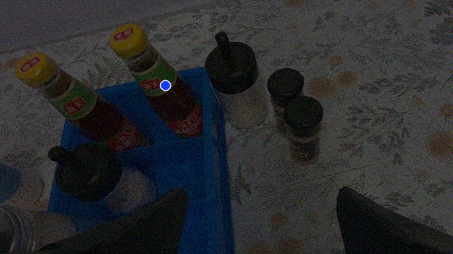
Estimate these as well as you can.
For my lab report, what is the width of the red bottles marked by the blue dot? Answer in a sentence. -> Measured across, the red bottles marked by the blue dot comes to 0.040 m.
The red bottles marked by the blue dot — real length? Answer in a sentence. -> In real life, the red bottles marked by the blue dot is about 0.153 m long.
